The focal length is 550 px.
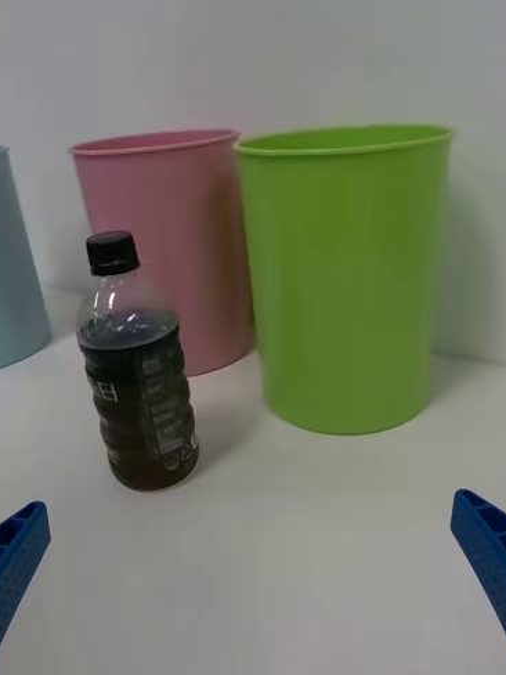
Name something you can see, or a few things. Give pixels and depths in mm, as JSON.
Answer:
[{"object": "lime green bin", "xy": [346, 278], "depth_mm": 381}, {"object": "PET bottle", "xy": [140, 371], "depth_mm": 352}, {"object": "pink bin", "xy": [173, 245], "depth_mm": 495}]

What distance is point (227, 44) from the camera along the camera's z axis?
0.54m

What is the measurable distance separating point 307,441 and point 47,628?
22.7 cm

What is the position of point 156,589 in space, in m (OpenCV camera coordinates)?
(-0.057, 0.149, 0.313)

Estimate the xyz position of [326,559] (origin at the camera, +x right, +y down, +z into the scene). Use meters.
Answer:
(0.045, 0.135, 0.326)

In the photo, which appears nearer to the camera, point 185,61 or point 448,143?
point 448,143

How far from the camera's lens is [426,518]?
0.35 metres

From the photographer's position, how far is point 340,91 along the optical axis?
50.3 centimetres

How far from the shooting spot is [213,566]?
0.33m

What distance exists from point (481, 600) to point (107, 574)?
8.58 inches

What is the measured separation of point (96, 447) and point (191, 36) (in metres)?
0.41

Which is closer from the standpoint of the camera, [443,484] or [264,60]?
[443,484]

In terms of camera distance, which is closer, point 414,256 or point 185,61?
point 414,256

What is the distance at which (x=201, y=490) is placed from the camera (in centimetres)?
39.2

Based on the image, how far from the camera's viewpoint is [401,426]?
0.44m

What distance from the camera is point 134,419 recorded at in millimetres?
366

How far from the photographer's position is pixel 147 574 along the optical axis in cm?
32.4

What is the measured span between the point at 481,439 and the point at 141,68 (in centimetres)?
50.9
